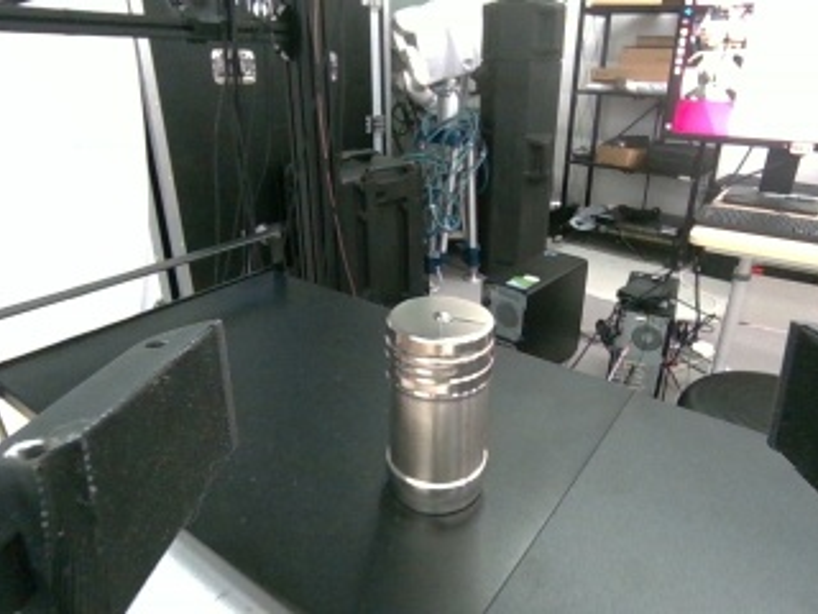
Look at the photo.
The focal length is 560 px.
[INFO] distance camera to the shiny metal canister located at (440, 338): 19.1cm.
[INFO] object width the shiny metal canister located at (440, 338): 3.5cm.
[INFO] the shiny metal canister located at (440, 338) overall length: 8.5cm.
